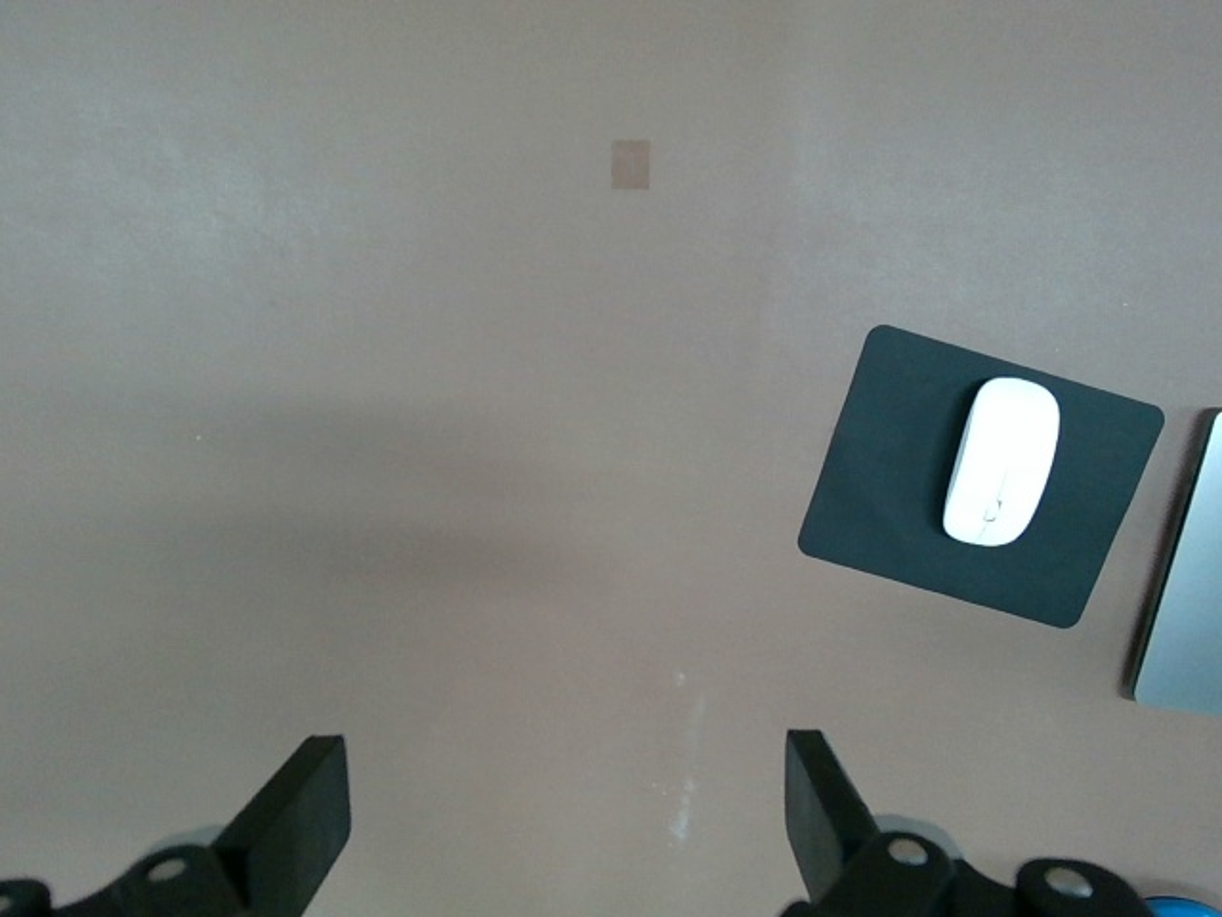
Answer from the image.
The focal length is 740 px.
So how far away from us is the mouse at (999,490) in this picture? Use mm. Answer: 476mm
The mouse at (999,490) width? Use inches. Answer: 2.3in
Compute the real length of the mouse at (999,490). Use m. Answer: 0.110m
